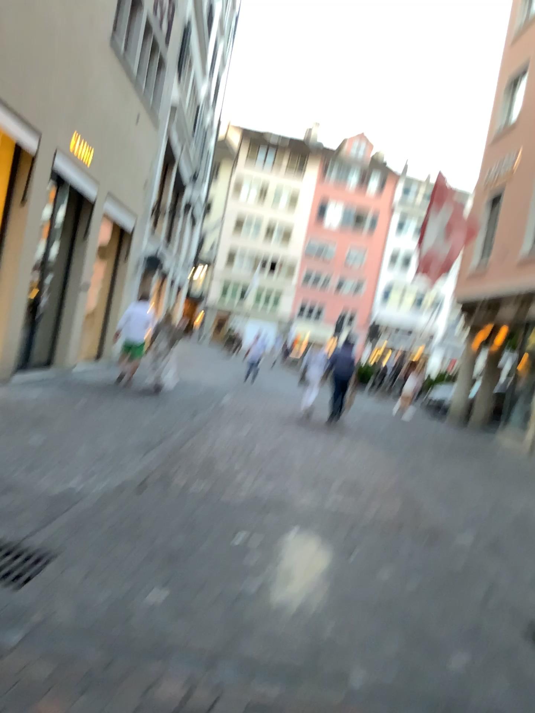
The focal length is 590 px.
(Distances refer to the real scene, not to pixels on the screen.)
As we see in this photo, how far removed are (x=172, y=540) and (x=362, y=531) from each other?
1079mm

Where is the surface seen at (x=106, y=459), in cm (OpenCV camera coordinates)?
(-115, 80, 425)

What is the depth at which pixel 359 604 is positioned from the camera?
2664mm

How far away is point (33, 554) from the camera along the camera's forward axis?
9.52 ft

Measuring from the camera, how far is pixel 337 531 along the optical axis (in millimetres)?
3369

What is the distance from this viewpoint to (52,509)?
346cm

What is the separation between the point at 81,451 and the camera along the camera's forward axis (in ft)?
14.2

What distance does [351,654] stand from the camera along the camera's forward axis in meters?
2.31

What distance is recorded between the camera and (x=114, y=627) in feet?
7.40

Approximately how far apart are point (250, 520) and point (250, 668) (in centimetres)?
117

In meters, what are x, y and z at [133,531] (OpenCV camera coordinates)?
(-0.72, 0.99, 3.19)

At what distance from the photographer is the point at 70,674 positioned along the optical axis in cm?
234

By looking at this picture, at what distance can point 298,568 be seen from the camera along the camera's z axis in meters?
2.95

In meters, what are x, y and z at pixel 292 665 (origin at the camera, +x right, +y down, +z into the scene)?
(0.10, 1.22, 2.27)
